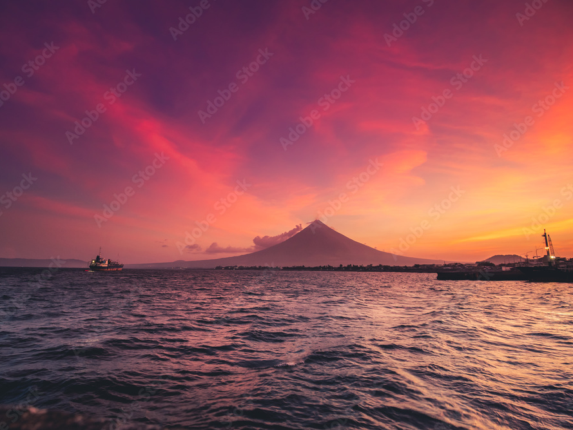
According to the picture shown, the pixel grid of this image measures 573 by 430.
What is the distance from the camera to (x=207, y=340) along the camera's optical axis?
12927 millimetres

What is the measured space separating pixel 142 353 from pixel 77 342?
3943 mm

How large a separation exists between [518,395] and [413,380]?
99.7 inches

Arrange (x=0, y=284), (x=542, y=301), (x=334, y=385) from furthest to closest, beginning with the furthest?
(x=0, y=284), (x=542, y=301), (x=334, y=385)

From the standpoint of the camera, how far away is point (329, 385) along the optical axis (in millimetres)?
8102

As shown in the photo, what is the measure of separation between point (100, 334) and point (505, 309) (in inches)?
1219

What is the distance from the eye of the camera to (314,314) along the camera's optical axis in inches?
814

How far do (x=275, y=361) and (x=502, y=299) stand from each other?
36524 mm

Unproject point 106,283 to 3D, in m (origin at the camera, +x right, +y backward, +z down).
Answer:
(-40.01, -58.33, 15.65)

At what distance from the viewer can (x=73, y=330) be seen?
14128mm

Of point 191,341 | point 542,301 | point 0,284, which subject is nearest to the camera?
point 191,341

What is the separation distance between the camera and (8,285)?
4495 cm

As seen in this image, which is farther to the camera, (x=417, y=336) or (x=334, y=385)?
(x=417, y=336)

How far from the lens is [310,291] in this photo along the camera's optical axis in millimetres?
47201

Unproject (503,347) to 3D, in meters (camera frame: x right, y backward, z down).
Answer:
(9.45, -12.48, 5.90)

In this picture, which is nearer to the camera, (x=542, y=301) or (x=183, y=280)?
(x=542, y=301)

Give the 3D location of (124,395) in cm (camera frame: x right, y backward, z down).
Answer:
(-442, -717, 495)

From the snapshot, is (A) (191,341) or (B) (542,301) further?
(B) (542,301)

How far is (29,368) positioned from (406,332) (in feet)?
53.7

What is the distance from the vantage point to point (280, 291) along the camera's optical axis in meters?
45.9

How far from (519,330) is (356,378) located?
44.0ft

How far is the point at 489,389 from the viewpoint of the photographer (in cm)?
803

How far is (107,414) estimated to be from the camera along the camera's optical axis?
6.15 meters
